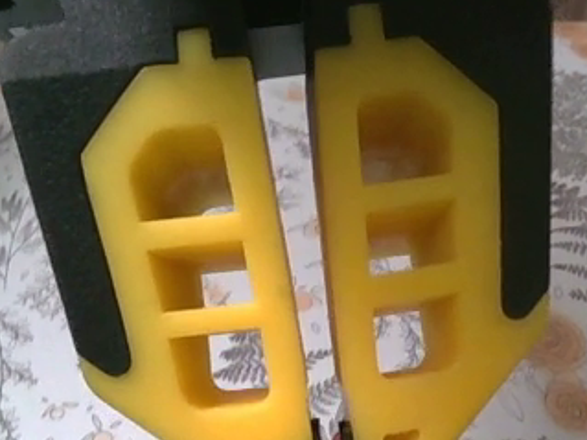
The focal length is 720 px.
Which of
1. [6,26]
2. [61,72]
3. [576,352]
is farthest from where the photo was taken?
[576,352]

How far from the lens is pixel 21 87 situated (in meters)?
0.079

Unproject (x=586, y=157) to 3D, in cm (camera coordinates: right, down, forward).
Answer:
(19.9, -4.2, 48.3)

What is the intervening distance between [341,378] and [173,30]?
0.145ft

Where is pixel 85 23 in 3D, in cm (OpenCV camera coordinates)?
(-2.2, -2.1, 8.0)

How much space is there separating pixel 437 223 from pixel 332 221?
1.4cm

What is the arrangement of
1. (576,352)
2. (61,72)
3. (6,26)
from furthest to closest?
(576,352) > (6,26) > (61,72)

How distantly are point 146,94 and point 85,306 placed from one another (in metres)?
0.025

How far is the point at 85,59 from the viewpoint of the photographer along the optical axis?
79 millimetres

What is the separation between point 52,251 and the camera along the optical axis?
3.26 inches

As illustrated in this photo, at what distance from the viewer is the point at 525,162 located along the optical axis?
0.082 m

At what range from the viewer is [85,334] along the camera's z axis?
84mm

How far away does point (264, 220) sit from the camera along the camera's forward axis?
8.2 cm

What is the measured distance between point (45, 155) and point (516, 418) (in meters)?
0.293

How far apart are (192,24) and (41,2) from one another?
3.7 cm

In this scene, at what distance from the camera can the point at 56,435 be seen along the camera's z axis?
0.310 metres

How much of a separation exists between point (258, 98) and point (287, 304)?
2.3 cm

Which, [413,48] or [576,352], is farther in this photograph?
[576,352]

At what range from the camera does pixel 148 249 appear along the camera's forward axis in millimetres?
83

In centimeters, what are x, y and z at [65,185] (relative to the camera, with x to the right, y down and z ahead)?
(-2.5, -0.4, 8.1)

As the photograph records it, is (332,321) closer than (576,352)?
Yes

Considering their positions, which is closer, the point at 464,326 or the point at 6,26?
the point at 464,326

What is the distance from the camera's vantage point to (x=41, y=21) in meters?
0.113
